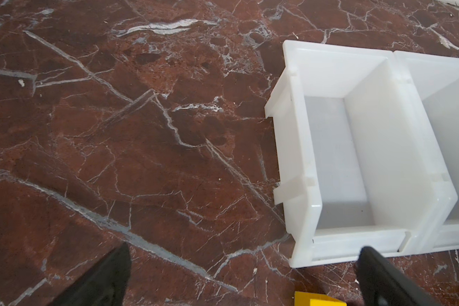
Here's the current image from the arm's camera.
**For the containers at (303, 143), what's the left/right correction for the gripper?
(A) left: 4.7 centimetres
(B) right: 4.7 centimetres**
B

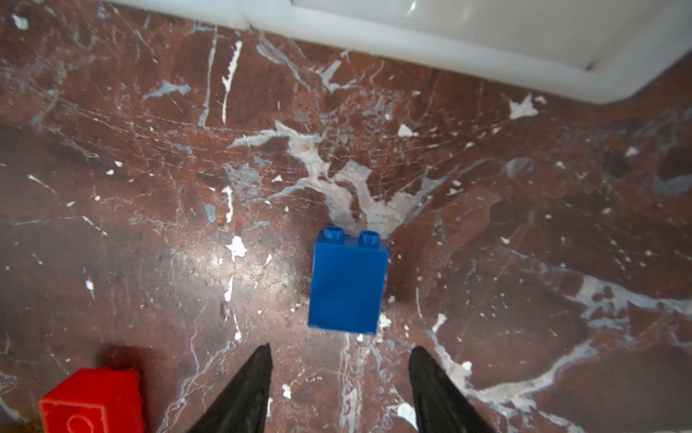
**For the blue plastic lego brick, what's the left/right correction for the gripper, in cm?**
right: 0.3 centimetres

